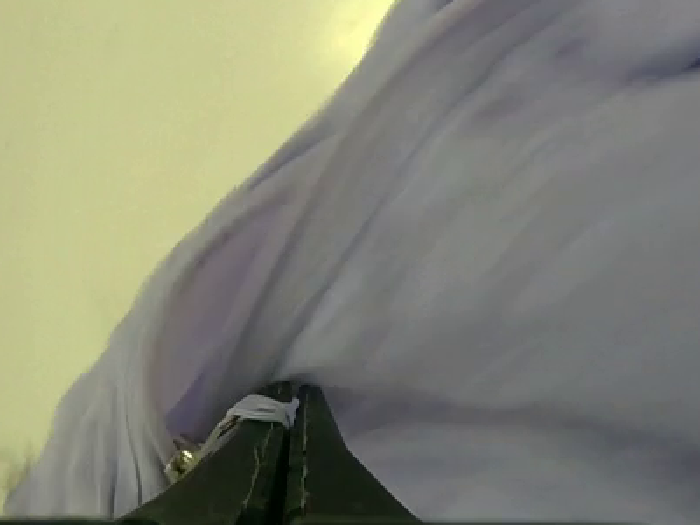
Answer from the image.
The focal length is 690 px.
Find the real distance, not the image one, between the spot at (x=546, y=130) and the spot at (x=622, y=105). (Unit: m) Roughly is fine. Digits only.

0.02

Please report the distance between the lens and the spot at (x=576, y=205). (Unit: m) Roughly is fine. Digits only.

0.22

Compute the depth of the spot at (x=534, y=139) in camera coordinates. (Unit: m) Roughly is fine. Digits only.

0.22

